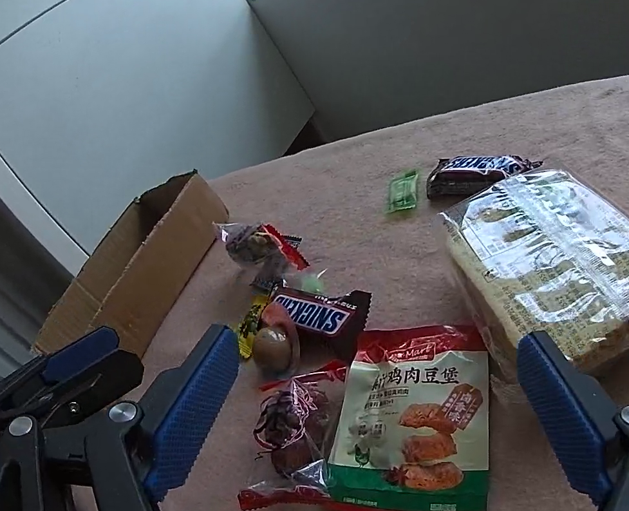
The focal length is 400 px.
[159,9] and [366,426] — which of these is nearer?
[366,426]

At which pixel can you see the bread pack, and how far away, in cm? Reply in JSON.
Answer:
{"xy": [565, 262], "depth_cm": 13.8}

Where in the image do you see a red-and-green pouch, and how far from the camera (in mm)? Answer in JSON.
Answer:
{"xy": [417, 417], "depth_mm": 158}

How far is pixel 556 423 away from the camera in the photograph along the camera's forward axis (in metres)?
0.076

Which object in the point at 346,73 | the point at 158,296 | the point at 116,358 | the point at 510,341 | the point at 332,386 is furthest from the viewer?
the point at 346,73

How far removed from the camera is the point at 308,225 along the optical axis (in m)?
0.338

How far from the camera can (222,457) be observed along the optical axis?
21.6 cm

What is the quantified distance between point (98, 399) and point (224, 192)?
0.378 meters

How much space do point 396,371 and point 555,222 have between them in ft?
0.330

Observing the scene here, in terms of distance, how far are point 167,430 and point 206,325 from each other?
251 millimetres

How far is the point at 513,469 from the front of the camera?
0.129 m

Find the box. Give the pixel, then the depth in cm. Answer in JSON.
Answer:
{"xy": [140, 269], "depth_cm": 34.0}

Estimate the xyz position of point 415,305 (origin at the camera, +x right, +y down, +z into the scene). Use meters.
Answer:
(0.057, 0.029, 0.219)

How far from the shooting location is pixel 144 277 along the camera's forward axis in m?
0.344

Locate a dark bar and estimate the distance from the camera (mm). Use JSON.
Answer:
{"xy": [475, 169], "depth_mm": 237}

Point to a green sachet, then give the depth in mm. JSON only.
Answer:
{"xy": [403, 194], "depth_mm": 288}

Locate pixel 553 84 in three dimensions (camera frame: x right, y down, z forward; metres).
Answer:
(0.463, -0.336, 0.623)

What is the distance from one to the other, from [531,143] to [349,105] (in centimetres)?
69.1

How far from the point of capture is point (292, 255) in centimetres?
29.0

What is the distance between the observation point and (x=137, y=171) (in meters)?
0.581

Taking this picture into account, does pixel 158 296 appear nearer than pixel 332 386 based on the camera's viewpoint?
No

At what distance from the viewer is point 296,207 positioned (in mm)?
367
